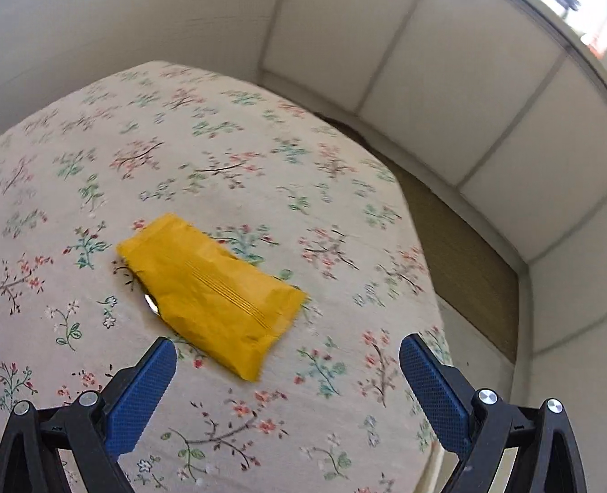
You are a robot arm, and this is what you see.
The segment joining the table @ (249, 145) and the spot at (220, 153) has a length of 1.4 inches.
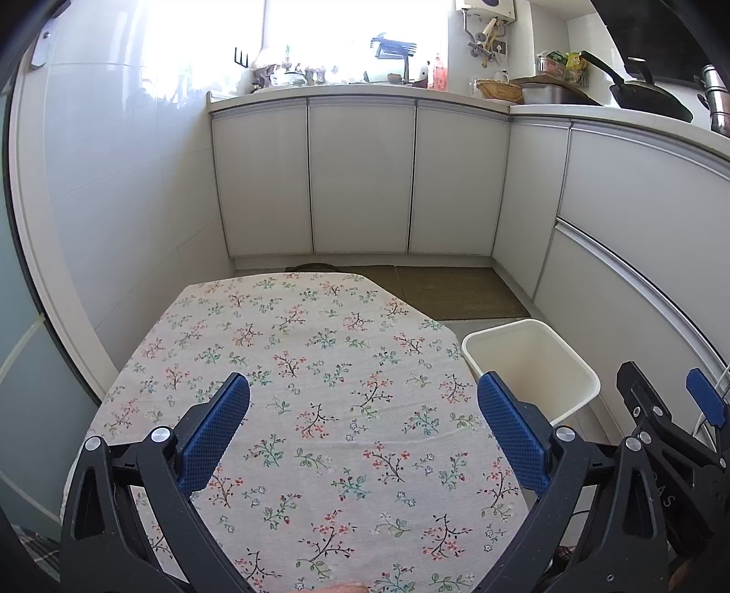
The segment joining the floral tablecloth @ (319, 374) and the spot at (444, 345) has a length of 8.5 inches.
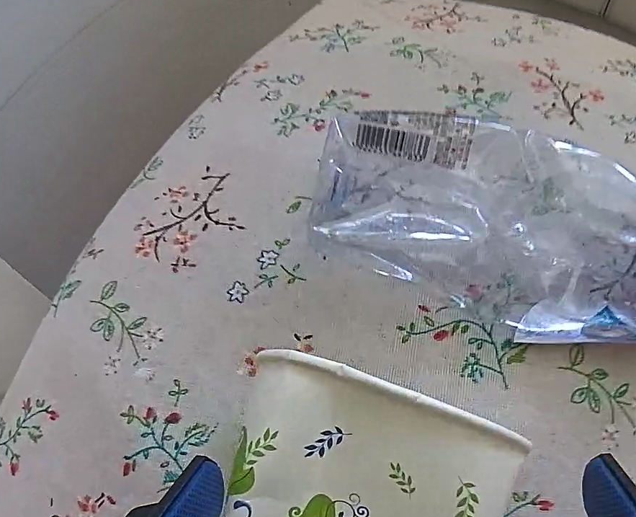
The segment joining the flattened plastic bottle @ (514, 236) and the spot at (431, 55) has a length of 5.9 inches.
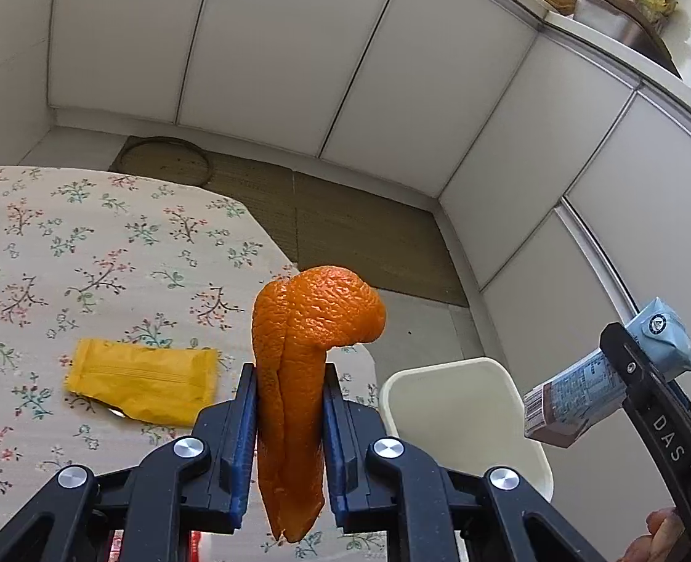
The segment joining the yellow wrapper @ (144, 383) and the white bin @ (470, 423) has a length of 17.9 inches.
